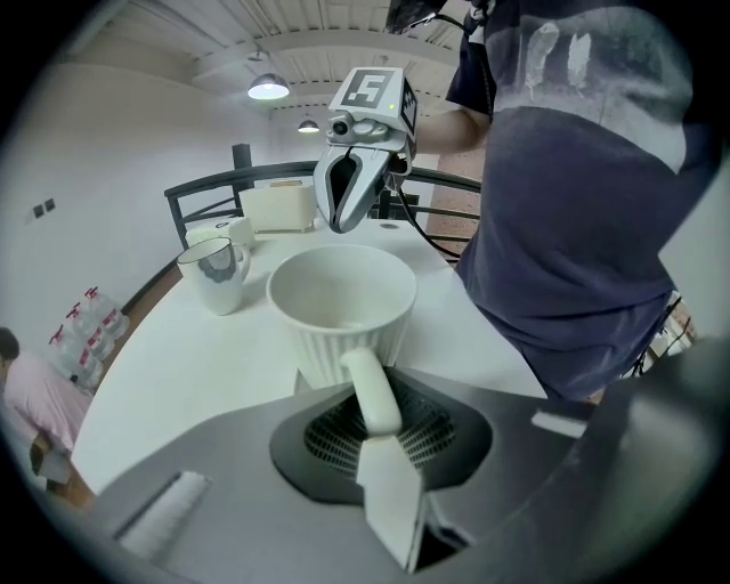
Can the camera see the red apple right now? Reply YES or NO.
NO
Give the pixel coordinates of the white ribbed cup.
(x=342, y=302)
